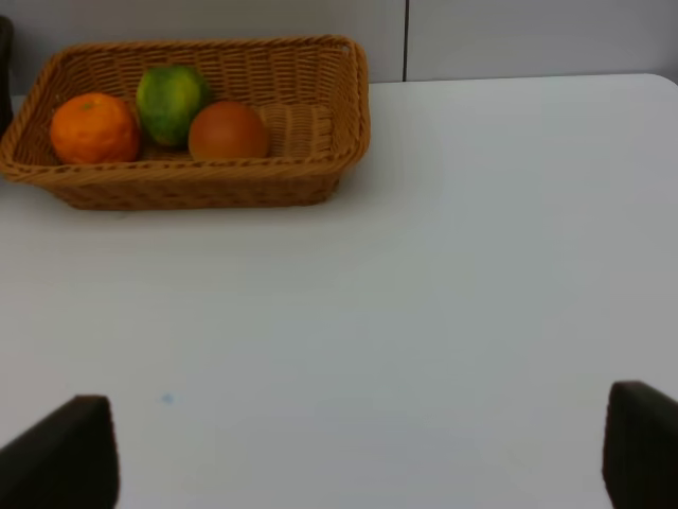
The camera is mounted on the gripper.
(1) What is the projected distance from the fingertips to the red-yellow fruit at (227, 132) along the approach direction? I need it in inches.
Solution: 16.2 inches
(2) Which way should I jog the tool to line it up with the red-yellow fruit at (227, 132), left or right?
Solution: left
